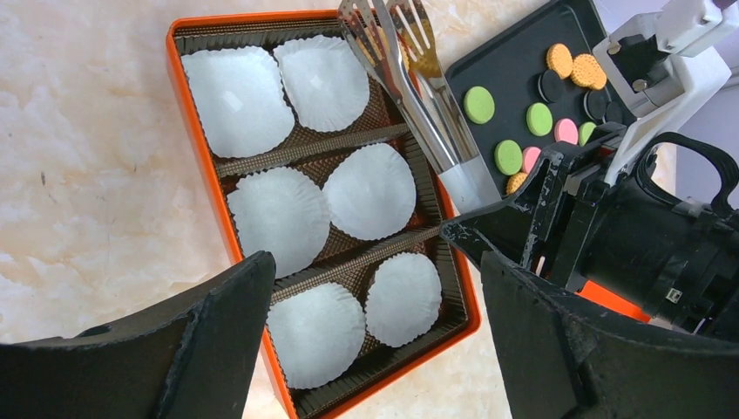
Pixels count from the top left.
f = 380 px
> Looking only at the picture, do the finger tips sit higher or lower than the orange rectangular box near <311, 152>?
lower
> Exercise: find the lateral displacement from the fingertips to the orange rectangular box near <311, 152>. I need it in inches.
left 2.3in
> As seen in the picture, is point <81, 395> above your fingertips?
no
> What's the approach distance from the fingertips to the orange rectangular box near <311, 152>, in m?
0.174m
